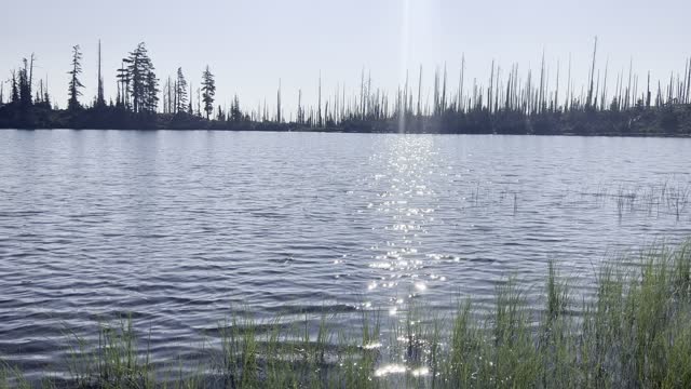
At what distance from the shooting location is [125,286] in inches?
471

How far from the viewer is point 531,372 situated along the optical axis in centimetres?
585

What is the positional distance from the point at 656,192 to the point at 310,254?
20.6 metres

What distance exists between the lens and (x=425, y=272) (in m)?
13.8

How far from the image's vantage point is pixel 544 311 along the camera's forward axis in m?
9.49

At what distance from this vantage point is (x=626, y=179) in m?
35.4

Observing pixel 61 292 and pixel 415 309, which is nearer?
pixel 415 309

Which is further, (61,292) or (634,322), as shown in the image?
(61,292)

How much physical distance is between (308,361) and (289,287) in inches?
180

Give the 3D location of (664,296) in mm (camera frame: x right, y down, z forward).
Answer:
(4574, 1463, 8570)

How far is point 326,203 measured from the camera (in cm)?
2517

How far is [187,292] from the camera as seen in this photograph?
38.3ft

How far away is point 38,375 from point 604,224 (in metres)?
18.0

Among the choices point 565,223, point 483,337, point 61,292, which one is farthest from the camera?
point 565,223

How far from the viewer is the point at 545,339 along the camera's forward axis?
26.5ft

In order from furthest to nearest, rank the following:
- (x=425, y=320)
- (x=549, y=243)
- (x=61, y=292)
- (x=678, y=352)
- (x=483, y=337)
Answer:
1. (x=549, y=243)
2. (x=61, y=292)
3. (x=425, y=320)
4. (x=483, y=337)
5. (x=678, y=352)

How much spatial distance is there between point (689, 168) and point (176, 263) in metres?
41.6

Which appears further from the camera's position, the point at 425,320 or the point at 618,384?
the point at 425,320

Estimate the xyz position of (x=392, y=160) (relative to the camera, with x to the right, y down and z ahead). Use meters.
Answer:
(4.19, -3.03, 53.31)

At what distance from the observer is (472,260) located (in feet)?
48.7

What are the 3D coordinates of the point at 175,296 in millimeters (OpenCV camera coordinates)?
(-3227, 1936, 11344)

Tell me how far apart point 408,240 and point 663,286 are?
32.0 feet

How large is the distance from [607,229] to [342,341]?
1388 centimetres
